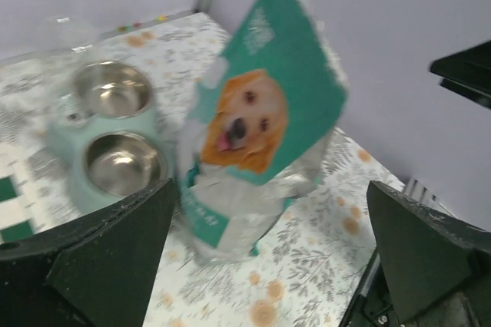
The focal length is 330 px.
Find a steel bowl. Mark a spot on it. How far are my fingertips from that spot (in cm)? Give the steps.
Where the fingertips would meet: pixel (269, 188), depth ≈ 14.9 cm
Steel bowl: pixel (124, 163), depth ≈ 51.5 cm
Forward = object depth - fingertip depth = 51.5 - 14.9 = 36.6 cm
Right of the fingertips ≈ -23.2 cm
Down from the fingertips ≈ 0.9 cm
Total distance = √(forward² + right² + down²) = √(36.6² + (-23.2)² + 0.9²) = 43.3 cm
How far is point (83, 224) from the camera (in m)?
0.091
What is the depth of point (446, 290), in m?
0.080
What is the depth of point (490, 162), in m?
0.731
